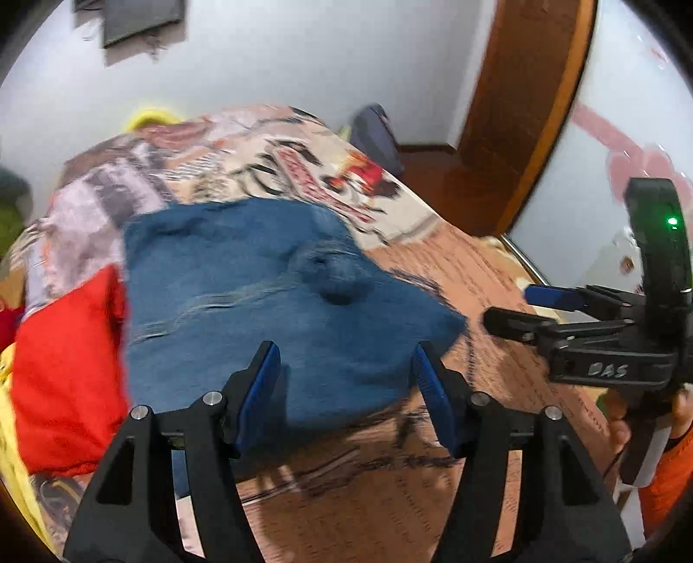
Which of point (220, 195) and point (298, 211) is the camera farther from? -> point (220, 195)
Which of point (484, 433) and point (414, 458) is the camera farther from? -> point (414, 458)
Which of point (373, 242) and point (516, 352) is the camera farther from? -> point (373, 242)
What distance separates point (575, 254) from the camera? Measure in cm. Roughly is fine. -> 82 cm
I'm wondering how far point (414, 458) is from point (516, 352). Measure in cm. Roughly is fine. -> 19 cm
